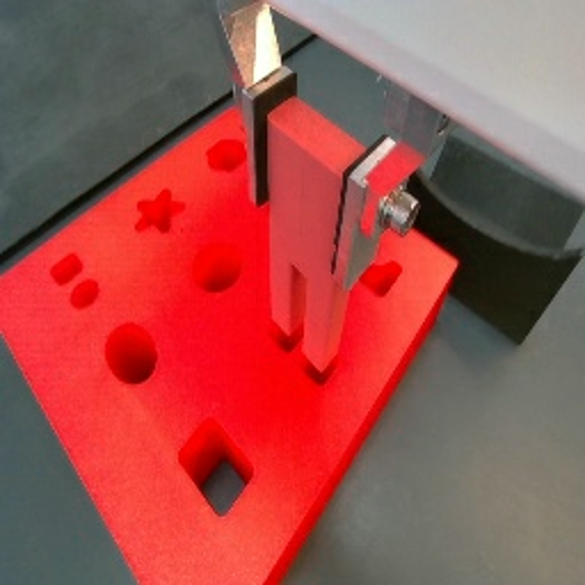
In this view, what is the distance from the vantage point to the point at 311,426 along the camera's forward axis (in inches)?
7.45

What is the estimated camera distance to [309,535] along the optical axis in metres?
0.207

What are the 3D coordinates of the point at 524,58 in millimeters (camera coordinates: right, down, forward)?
(41, -31, 61)

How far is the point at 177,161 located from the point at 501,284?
26.3cm

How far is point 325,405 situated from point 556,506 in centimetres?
15.3

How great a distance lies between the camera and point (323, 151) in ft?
0.386

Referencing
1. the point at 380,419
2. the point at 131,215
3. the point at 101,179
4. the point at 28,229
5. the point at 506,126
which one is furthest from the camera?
the point at 101,179

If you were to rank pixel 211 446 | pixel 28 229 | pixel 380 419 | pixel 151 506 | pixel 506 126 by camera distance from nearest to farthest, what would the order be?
pixel 506 126
pixel 151 506
pixel 211 446
pixel 380 419
pixel 28 229

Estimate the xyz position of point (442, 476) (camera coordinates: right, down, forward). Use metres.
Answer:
(0.099, 0.086, 0.225)

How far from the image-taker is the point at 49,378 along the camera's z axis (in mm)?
204

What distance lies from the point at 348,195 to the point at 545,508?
0.696 ft

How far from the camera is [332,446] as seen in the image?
184 mm

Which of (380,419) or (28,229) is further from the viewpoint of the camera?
(28,229)

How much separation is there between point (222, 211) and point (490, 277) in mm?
200

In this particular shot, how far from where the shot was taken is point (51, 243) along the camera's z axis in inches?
10.11

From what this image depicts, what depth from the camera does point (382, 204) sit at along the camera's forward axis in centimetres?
10.5

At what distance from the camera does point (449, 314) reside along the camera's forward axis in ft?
0.928

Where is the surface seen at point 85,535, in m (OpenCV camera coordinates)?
(-0.119, 0.108, 0.211)

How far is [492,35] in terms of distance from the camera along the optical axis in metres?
0.063

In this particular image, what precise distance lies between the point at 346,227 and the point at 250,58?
0.179ft

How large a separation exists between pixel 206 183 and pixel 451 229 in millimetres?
189

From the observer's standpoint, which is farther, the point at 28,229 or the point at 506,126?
the point at 28,229

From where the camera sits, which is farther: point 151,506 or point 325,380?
point 325,380
